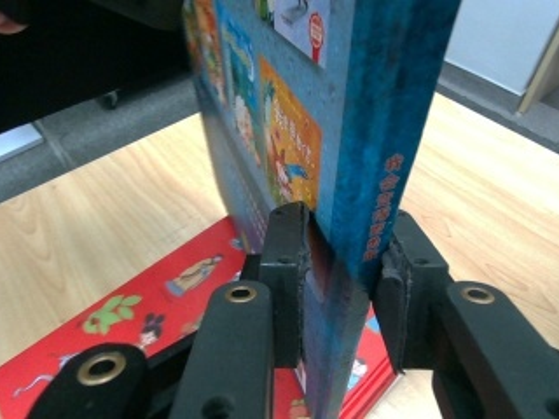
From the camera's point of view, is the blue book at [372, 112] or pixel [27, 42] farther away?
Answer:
pixel [27, 42]
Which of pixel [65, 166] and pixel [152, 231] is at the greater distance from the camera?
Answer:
pixel [65, 166]
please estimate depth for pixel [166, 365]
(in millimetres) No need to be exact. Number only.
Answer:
65
